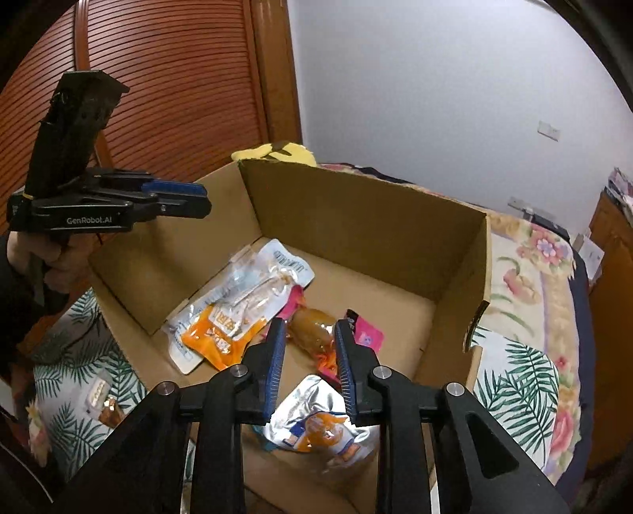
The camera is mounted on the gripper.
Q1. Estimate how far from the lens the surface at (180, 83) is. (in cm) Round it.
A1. Roughly 59 centimeters.

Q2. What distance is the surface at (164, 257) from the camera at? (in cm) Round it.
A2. Approximately 25 centimeters.

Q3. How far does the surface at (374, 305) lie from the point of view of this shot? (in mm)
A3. It's about 260 millimeters away.

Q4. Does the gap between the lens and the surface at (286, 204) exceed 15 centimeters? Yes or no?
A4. Yes

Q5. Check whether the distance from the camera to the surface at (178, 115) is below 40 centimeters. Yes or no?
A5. No

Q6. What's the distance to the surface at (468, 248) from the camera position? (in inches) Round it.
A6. The surface at (468, 248) sits about 8 inches away.

